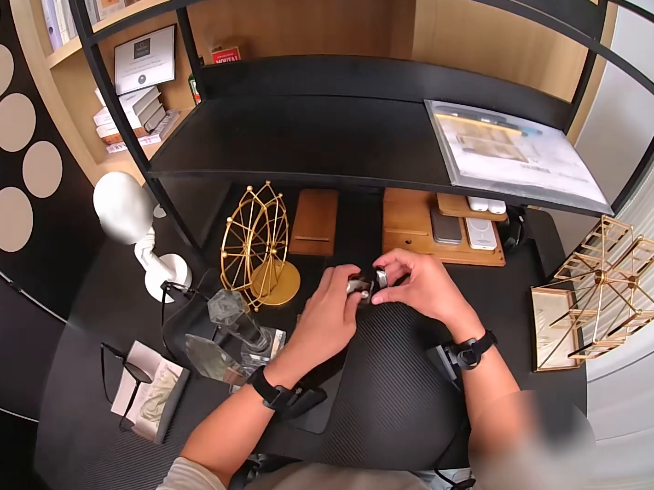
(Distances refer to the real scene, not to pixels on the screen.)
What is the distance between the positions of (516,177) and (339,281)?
0.284 m

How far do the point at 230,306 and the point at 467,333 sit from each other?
30.4cm

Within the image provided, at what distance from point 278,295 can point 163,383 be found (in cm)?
28.0

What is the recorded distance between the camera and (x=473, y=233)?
0.549 m

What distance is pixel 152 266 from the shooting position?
0.456 meters

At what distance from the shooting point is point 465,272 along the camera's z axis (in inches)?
21.75

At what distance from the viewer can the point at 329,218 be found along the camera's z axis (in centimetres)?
60.0

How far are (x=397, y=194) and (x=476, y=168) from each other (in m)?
0.307

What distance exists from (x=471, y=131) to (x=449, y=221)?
22.2cm

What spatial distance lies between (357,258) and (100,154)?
961 mm

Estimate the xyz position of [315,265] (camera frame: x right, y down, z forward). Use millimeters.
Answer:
(-22, 40, 544)

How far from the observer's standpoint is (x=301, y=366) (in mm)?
323

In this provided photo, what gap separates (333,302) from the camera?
1.172 ft

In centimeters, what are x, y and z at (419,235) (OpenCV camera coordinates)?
(19.3, -2.0, 56.4)

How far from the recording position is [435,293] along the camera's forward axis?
354mm

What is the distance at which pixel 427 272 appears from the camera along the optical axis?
362mm

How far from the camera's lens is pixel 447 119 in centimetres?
39.7

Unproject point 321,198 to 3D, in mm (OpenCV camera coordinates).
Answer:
(-11, -107, 637)
